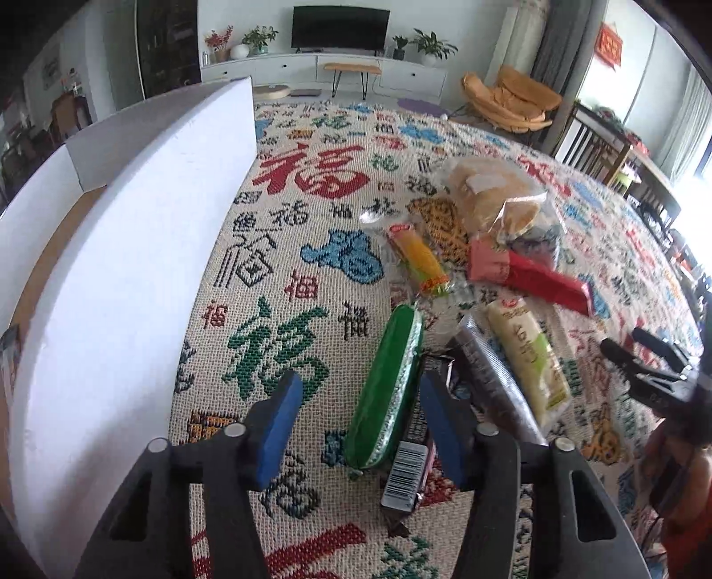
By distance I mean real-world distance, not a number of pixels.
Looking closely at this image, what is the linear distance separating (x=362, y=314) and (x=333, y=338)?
25mm

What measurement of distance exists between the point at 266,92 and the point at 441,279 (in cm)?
249.7

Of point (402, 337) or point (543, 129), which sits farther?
point (543, 129)

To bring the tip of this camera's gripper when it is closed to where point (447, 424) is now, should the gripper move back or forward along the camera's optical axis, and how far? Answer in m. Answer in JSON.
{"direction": "back", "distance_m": 0.052}

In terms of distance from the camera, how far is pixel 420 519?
4.40 inches

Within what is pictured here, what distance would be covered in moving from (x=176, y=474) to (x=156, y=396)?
0.08 m

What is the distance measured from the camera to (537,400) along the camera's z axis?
0.14 m

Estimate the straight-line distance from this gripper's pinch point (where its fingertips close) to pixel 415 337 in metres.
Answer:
0.04

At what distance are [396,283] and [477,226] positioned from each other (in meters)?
0.09

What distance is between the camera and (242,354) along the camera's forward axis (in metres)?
0.15

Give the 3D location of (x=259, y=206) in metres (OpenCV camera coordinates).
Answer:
(-0.088, -0.087, 0.218)

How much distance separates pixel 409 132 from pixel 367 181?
18.0 cm

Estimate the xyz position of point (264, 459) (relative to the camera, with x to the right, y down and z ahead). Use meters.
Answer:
(-0.027, 0.044, 0.066)

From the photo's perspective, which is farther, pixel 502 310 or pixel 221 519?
pixel 502 310

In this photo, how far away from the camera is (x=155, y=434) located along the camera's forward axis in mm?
103

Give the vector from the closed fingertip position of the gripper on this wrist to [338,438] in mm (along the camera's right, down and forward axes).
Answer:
(-11, 34, 2)

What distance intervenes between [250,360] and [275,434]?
0.08 meters

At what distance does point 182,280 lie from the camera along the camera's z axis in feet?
0.47

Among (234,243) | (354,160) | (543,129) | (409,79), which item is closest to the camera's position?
(234,243)

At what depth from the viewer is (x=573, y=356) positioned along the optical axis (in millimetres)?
173

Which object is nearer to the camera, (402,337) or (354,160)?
(402,337)

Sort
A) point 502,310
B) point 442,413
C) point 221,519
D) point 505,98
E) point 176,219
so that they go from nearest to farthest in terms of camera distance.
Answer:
point 221,519 < point 442,413 < point 176,219 < point 502,310 < point 505,98

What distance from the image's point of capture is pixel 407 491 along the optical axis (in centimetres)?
10.3

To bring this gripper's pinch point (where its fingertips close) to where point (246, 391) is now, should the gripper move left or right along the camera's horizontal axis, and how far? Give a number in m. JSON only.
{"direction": "left", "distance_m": 0.064}

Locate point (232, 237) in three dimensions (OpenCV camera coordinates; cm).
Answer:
(-10.2, -5.5, 19.8)

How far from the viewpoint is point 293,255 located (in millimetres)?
193

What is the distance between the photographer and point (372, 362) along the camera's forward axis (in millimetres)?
158
